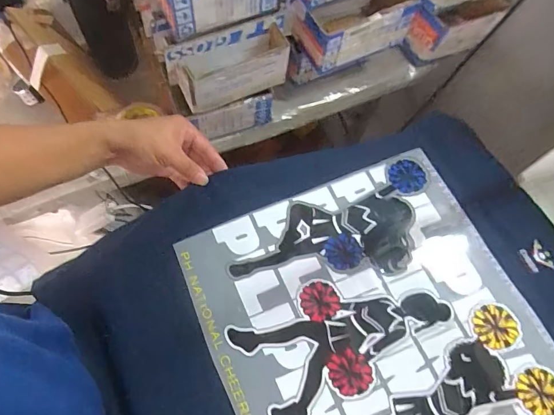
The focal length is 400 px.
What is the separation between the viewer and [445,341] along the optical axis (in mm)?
453

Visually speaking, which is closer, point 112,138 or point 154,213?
point 112,138

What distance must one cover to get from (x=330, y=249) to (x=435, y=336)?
0.143 m

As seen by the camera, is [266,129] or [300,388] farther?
[266,129]

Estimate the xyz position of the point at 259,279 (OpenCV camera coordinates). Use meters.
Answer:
(-0.022, 0.084, 0.458)

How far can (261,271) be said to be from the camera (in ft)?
1.521

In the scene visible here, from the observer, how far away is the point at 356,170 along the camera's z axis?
1.738ft

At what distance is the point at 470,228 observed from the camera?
0.511 meters

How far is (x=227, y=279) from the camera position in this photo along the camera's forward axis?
45.5 centimetres

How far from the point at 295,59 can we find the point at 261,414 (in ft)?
1.764

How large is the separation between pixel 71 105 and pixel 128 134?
0.288 meters

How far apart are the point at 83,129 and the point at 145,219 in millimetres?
127

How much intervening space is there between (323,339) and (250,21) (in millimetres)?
442

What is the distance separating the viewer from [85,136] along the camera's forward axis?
0.415m

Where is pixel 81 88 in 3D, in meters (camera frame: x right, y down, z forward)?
(-0.318, -0.192, 0.620)

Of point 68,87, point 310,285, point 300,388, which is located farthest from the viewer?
point 68,87

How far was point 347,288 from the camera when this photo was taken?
46.6 cm

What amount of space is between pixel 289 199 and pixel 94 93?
38.6 centimetres

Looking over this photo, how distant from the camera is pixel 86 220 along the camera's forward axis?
72.1 cm

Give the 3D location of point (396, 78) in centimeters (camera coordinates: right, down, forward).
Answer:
(21.4, -23.5, 79.3)

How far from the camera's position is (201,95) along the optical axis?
0.572 m

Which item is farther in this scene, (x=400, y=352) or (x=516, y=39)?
(x=516, y=39)

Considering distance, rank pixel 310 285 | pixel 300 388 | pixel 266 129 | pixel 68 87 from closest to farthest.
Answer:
pixel 300 388, pixel 310 285, pixel 68 87, pixel 266 129
